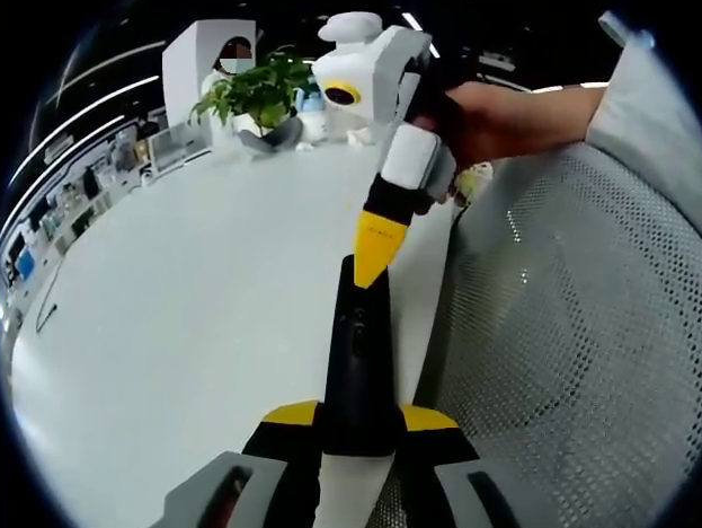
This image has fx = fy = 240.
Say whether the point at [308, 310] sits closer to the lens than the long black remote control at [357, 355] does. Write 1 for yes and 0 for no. 0
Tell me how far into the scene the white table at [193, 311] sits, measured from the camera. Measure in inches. 6.9 in.
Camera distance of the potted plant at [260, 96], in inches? It's 19.5 in away.
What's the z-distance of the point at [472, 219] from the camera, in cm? About 22.8 cm.
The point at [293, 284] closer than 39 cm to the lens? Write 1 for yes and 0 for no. 1
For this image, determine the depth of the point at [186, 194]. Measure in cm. Its depth is about 41.2 cm.
